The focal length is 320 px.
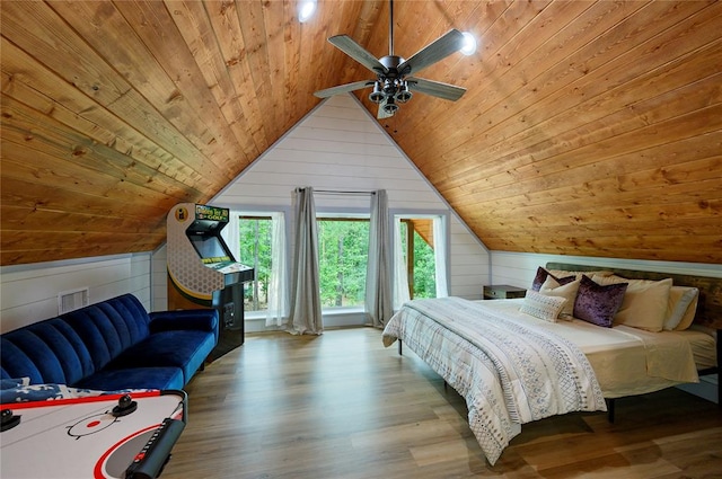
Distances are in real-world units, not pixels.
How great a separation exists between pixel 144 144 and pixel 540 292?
12.4ft

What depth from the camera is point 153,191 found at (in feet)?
9.45

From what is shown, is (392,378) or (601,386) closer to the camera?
(601,386)

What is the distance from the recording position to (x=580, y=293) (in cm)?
321

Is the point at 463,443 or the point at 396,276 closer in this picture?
the point at 463,443

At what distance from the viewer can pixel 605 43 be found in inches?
74.1

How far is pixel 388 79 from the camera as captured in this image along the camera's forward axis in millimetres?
2086

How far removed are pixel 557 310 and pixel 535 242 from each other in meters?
1.54

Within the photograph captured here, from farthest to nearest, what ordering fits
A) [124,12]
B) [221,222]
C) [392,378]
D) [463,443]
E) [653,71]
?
[221,222]
[392,378]
[463,443]
[653,71]
[124,12]

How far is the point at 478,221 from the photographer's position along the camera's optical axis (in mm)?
4988

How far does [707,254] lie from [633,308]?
0.70 metres

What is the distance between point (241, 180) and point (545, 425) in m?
4.30

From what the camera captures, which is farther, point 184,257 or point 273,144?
point 273,144

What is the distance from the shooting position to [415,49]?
10.1 feet

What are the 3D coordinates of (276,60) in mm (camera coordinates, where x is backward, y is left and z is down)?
(-2607, 678, -1446)

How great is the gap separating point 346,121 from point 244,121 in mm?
2061

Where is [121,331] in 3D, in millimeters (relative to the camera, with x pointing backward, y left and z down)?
(-2709, 2008, 775)

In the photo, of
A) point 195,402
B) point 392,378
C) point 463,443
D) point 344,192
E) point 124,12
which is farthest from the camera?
point 344,192

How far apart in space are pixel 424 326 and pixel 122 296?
288cm

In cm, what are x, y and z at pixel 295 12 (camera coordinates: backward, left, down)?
(-221, 45, -155)

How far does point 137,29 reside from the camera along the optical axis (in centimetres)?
138

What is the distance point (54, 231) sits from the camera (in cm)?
223

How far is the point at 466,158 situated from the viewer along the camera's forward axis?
384 centimetres
